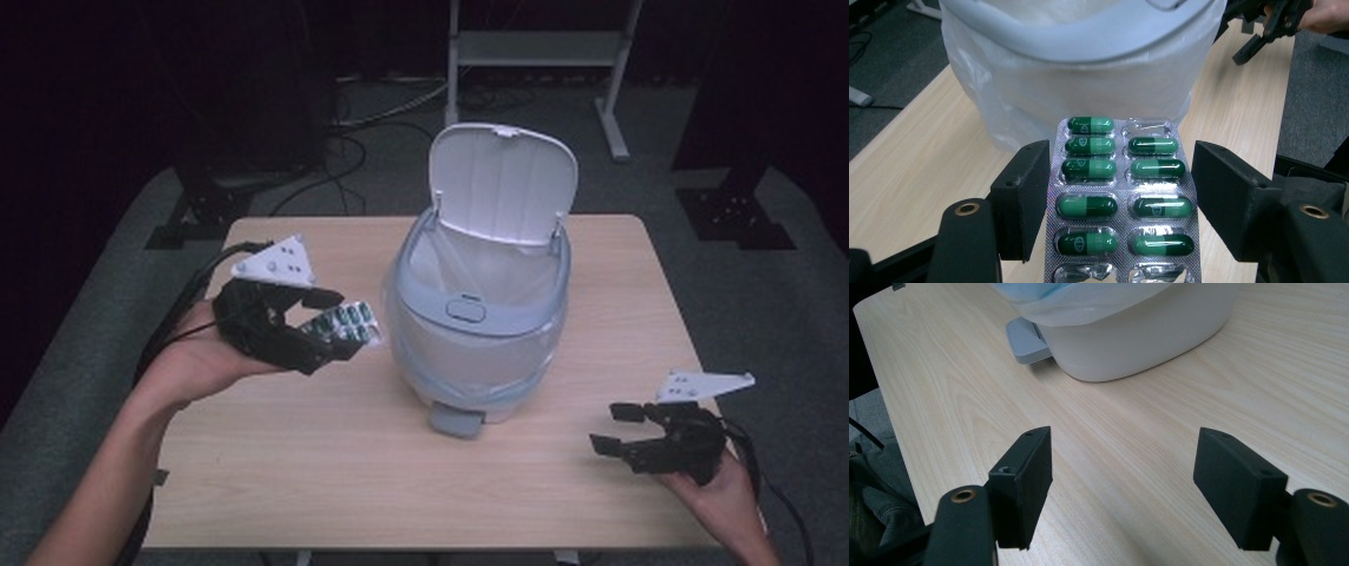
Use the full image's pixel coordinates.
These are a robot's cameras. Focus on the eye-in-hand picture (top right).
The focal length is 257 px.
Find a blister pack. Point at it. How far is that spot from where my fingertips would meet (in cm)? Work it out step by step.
Where the fingertips would meet: at (1120, 158), depth ≈ 11.4 cm
Blister pack: at (1120, 200), depth ≈ 9.0 cm
Ahead = object depth - fingertip depth = 9.0 - 11.4 = -2.4 cm
Right of the fingertips ≈ -0.2 cm
Down from the fingertips ≈ 1.3 cm
Distance = √(ahead² + right² + down²) = √((-2.4)² + (-0.2)² + 1.3²) = 2.7 cm
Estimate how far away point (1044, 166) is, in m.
0.089
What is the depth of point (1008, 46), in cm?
15.2
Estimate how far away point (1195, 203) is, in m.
0.093
